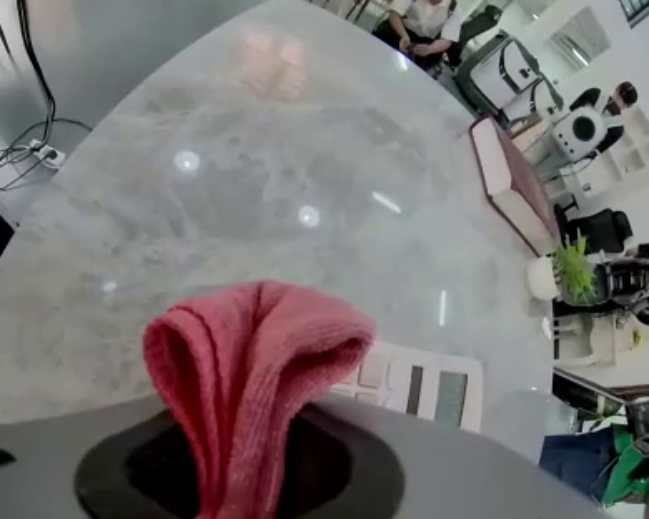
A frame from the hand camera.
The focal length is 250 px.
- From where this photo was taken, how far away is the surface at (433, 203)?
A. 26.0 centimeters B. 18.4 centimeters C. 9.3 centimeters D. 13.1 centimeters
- A. 26.0 centimeters
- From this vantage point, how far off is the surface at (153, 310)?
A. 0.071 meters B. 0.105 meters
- B. 0.105 meters
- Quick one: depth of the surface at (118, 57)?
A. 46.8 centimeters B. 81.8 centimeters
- B. 81.8 centimeters
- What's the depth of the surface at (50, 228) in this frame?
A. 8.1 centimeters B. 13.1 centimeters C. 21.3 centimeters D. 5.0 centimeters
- A. 8.1 centimeters
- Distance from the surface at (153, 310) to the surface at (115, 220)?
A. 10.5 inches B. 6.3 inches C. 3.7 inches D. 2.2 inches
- D. 2.2 inches
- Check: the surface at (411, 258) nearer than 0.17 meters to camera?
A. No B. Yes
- A. No
